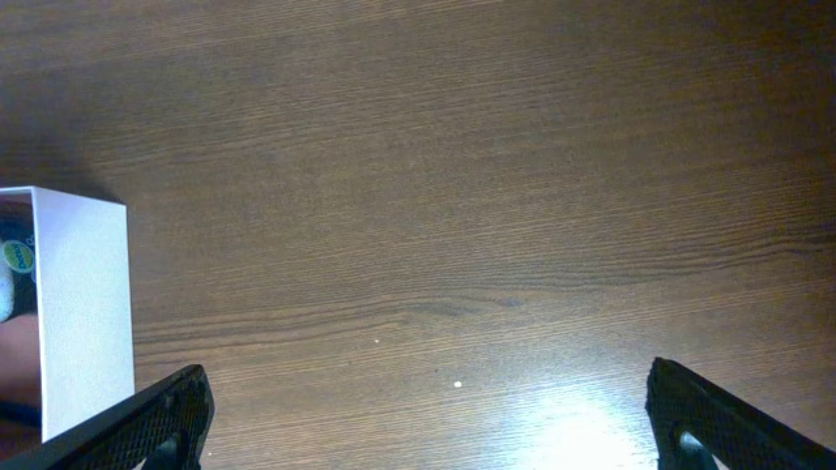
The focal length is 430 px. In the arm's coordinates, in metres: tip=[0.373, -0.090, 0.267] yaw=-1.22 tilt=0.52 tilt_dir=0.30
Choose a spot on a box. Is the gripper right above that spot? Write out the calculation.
Box: at (80, 222)
Where the gripper would land: (405, 302)
Gap right in the image ≈ -0.243 m
Gap up in the image ≈ 0.060 m
Image right, in the arm's axes = (cos(yaw), sin(yaw)) = (cos(-1.22), sin(-1.22)) = (0.344, -0.939)
Image up, in the arm's axes = (-sin(yaw), cos(yaw)) = (0.939, 0.344)
Move = gap right × image right + gap up × image up = -0.243 × (0.344, -0.939) + 0.060 × (0.939, 0.344) = (-0.027, 0.249) m
New position = tip + move = (0.373, -0.090) + (-0.027, 0.249) = (0.346, 0.159) m
Length of the move = √((-0.027)² + 0.249²) = 0.250 m
Lined up (within 0.02 m)? 0.250 ≥ 0.02, so no
